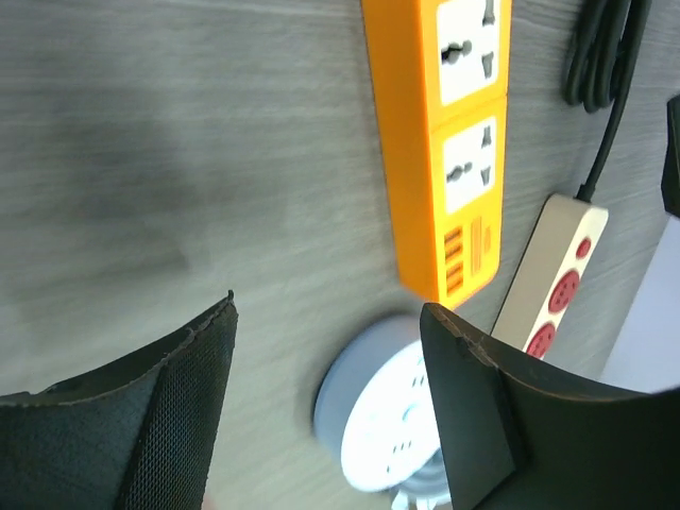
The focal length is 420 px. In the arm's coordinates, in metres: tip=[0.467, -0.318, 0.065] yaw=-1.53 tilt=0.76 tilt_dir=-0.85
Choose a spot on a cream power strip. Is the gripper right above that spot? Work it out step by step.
Cream power strip: pixel (570, 225)
Going straight down, the gripper lands at: (271, 264)
Offset right in the picture ~ 0.214 m
Offset up in the picture ~ -0.020 m (as if seen from straight overhead; perspective puts the point's pixel above the landing spot)
Picture right, in the arm's axes = (cos(yaw), sin(yaw)) = (cos(-1.53), sin(-1.53)) = (0.041, -0.999)
Picture up, in the arm's axes = (-sin(yaw), cos(yaw)) = (0.999, 0.041)
Move = offset right * picture right + offset up * picture up = 0.214 * (0.041, -0.999) + (-0.020) * (0.999, 0.041) = (-0.011, -0.215) m
Target = tip + move = (0.467, -0.318) + (-0.011, -0.215) = (0.456, -0.533) m
Distance to move = sqrt((-0.011)**2 + (-0.215)**2) = 0.215 m
Lined up (within 0.02 m)? 0.215 >= 0.02, so no
